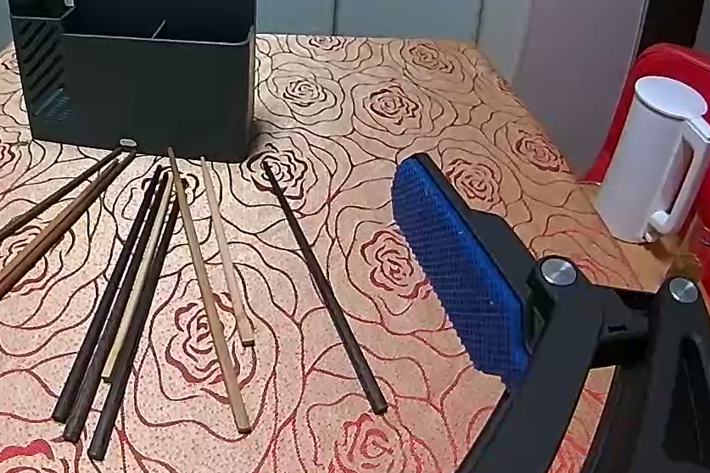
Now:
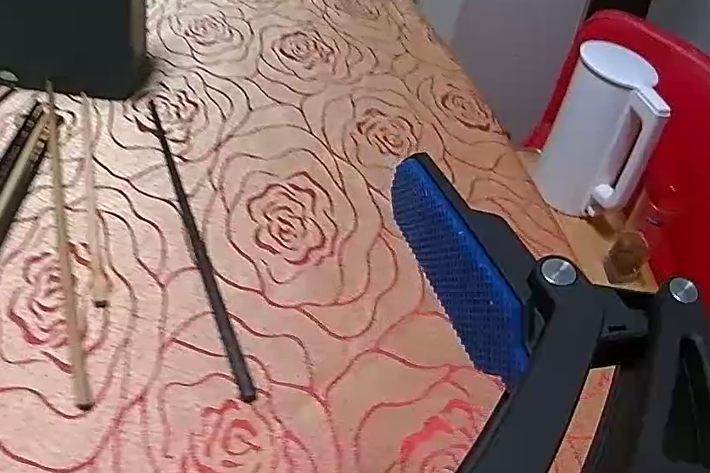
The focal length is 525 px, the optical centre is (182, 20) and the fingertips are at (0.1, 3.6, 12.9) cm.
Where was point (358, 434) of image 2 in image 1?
[468, 433]
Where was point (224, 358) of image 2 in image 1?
[356, 380]
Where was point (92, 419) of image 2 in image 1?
[251, 440]
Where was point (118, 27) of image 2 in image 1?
[235, 98]
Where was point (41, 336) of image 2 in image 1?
[198, 375]
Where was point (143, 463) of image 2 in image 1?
[298, 472]
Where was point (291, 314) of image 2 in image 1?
[407, 340]
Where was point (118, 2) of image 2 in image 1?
[236, 76]
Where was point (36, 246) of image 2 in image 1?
[182, 298]
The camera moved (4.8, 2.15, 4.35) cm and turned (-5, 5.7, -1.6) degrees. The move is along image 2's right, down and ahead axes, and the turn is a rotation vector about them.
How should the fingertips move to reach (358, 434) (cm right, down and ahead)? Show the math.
Same point in image 1: (468, 433)
Lens distortion: too large to triangulate
Depth ≈ 16.8 cm
Right of the camera ≈ 7.8 cm
Down from the camera ≈ 18.5 cm
From the fingertips = (right, down, depth) - fingertips = (7.8, 18.5, 16.8) - (0.1, 3.6, 12.9) = (7.7, 14.9, 3.9) cm
Between the fingers? no
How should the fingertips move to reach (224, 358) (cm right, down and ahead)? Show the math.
Same point in image 1: (356, 380)
Lens distortion: too large to triangulate
Depth ≈ 21.2 cm
Right of the camera ≈ 2.0 cm
Down from the camera ≈ 16.2 cm
From the fingertips = (right, down, depth) - fingertips = (2.0, 16.2, 21.2) - (0.1, 3.6, 12.9) = (1.9, 12.6, 8.3) cm
Between the fingers? no
